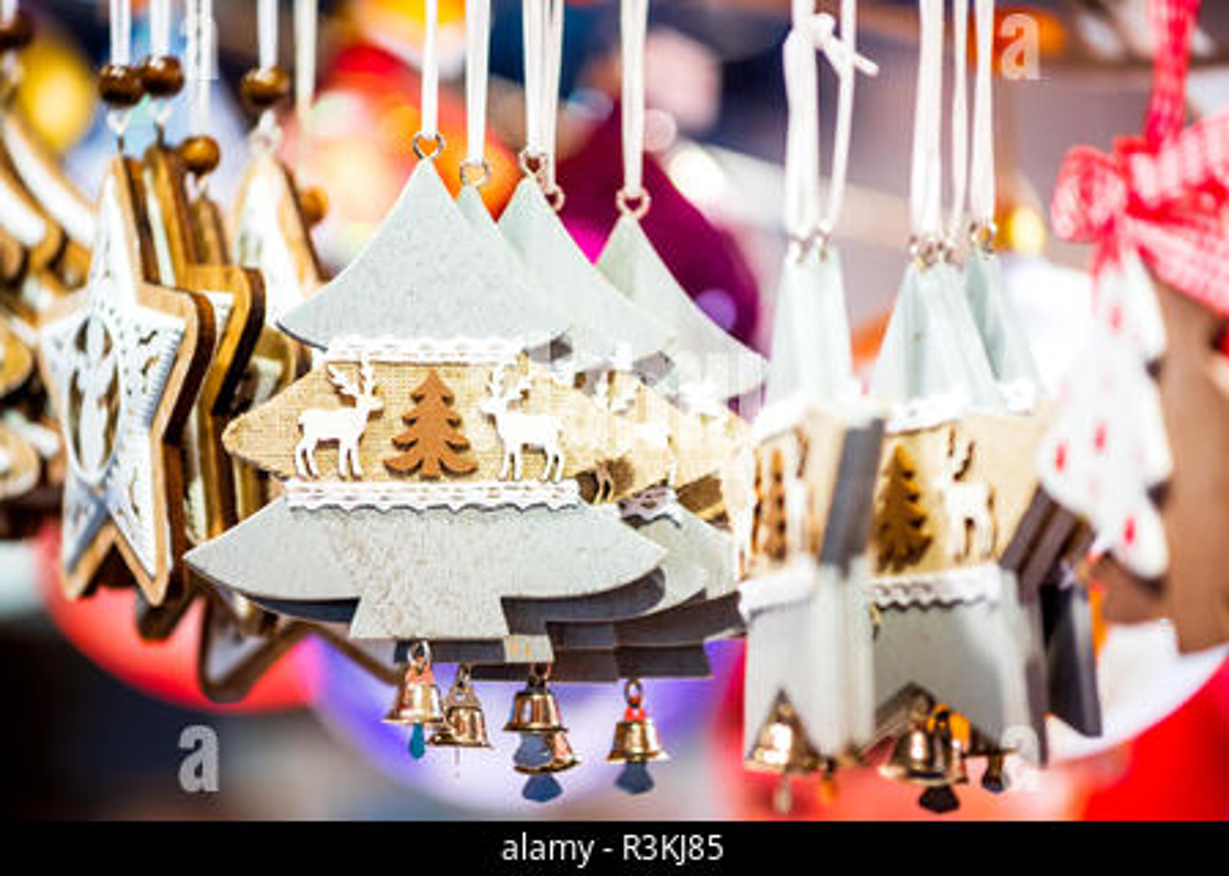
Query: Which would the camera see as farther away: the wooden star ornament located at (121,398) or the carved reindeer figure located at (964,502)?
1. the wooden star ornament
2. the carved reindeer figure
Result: 1.
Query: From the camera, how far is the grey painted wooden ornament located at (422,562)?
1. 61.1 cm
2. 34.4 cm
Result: 1.
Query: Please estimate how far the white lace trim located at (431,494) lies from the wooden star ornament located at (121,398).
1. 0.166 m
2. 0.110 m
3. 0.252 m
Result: 2.
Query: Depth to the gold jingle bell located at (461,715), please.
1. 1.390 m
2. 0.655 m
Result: 2.
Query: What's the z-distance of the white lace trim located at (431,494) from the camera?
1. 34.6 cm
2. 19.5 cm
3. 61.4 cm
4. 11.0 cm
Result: 3.
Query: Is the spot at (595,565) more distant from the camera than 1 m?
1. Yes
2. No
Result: 2.
